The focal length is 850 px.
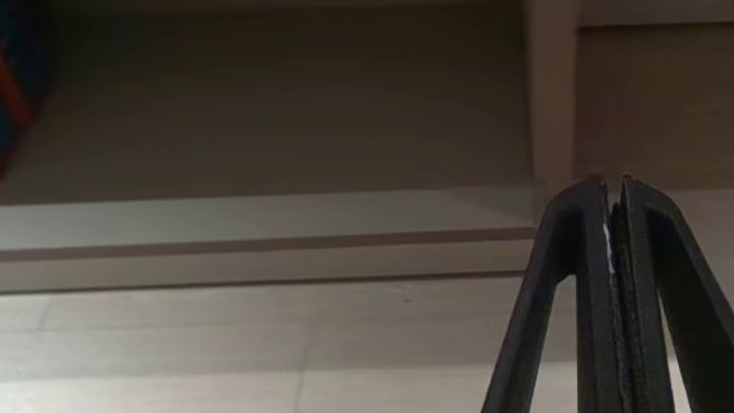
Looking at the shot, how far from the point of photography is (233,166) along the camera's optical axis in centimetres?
108.0

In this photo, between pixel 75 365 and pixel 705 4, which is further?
pixel 705 4

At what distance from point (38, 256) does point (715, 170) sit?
820mm

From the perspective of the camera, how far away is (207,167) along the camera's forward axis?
3.564 ft

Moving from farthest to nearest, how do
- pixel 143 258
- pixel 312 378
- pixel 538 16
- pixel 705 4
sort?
pixel 705 4, pixel 143 258, pixel 312 378, pixel 538 16

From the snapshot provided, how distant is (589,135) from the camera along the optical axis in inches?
45.27

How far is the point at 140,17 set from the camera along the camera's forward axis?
1357 mm

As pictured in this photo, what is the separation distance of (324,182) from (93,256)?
26.5 centimetres

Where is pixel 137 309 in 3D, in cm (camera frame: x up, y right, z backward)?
(-11.8, -25.4, -103.5)

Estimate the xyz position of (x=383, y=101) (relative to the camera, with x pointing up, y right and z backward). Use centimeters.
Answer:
(13.8, 2.6, -113.8)

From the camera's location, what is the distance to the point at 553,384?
0.821 meters

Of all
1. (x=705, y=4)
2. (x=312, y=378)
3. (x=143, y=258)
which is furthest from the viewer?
(x=705, y=4)

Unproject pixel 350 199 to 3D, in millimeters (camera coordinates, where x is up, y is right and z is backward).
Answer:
(9, -14, -1013)

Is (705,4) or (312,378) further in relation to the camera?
(705,4)

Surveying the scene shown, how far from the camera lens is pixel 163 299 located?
1039mm

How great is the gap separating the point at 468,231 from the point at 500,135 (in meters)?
0.167

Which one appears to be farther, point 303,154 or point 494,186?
point 303,154

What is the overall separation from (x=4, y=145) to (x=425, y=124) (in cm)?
50.8

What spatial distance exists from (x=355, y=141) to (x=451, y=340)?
29.3 cm

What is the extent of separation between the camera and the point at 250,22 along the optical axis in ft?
4.307

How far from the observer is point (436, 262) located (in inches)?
38.65

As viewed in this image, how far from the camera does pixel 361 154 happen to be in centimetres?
106.5

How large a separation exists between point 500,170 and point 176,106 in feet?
1.458
